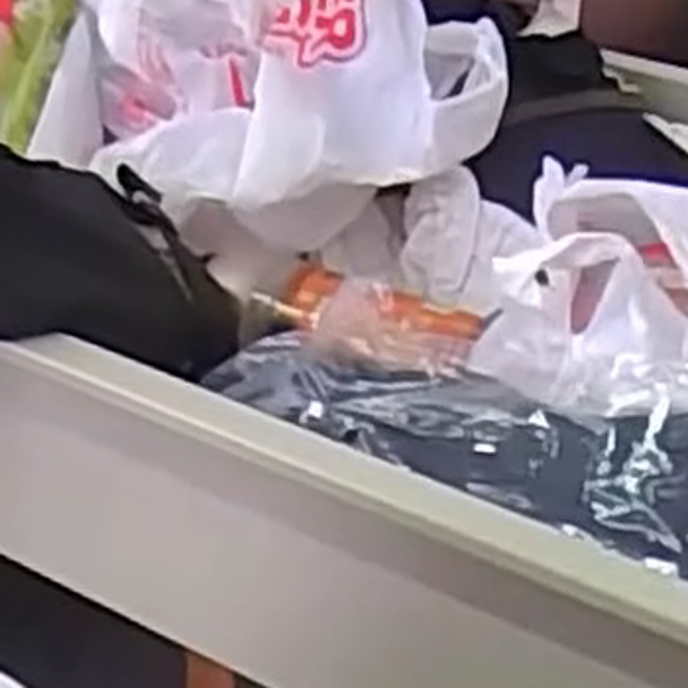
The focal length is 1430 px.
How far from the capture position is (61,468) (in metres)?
0.700

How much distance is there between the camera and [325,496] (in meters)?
0.608

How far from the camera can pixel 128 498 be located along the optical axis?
27.30 inches

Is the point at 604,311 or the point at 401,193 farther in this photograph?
the point at 401,193

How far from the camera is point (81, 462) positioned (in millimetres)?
691

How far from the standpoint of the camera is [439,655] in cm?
63.7

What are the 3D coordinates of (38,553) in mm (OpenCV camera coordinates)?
(-156, 106, 741)

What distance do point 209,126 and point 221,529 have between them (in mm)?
283

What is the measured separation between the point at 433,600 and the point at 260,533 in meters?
0.087

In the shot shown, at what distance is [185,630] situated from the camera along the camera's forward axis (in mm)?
714

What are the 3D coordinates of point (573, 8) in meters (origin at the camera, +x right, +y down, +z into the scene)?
(0.167, -0.243, 1.022)

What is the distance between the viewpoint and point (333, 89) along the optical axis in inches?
33.63

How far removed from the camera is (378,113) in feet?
2.802

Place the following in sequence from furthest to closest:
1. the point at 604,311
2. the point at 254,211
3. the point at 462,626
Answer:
the point at 254,211
the point at 604,311
the point at 462,626

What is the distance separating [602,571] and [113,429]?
9.30 inches

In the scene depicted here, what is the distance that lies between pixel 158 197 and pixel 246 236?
0.197 ft

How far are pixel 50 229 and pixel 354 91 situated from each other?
22.5cm

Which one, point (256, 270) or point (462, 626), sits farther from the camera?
point (256, 270)

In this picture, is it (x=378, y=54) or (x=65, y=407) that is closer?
(x=65, y=407)

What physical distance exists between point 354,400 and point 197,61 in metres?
0.356

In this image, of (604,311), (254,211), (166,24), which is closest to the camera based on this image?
(604,311)

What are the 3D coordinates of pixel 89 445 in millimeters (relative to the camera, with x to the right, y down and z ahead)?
(-120, 48, 683)

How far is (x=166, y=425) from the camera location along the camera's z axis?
632mm
